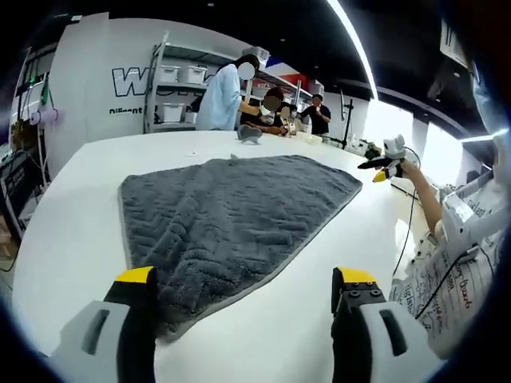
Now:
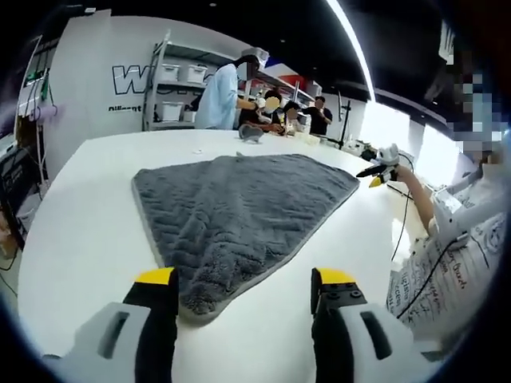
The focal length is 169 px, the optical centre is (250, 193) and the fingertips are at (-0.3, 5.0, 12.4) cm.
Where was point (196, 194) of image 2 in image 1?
[178, 202]
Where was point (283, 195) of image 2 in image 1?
[274, 202]
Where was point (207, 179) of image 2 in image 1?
[193, 185]
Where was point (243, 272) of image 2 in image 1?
[213, 293]
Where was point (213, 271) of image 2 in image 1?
[176, 292]
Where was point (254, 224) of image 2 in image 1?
[235, 237]
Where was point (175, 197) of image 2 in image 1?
[157, 205]
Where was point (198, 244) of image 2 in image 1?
[169, 259]
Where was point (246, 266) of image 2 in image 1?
[216, 287]
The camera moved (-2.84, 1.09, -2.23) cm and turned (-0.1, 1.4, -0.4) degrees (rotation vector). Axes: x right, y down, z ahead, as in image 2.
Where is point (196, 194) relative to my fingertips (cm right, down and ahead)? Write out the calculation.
Match in image 1: (178, 202)
Lens distortion: too large to triangulate
Depth by eye ≈ 25.3 cm
Right of the camera ≈ -8.4 cm
Down from the camera ≈ 0.2 cm
From the fingertips = (right, down, depth) - fingertips = (-8.4, 0.2, 25.3) - (-0.3, 5.0, 12.4) = (-8.1, -4.8, 12.9) cm
Is that point where the fingertips would close? no
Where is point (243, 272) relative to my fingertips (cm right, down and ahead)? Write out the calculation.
Match in image 1: (213, 293)
Lens distortion: too large to triangulate
Depth by eye ≈ 13.9 cm
Right of the camera ≈ -0.6 cm
Down from the camera ≈ 7.1 cm
From the fingertips = (right, down, depth) - fingertips = (-0.6, 7.1, 13.9) - (-0.3, 5.0, 12.4) = (-0.3, 2.1, 1.5) cm
Is that point where the fingertips would close? no
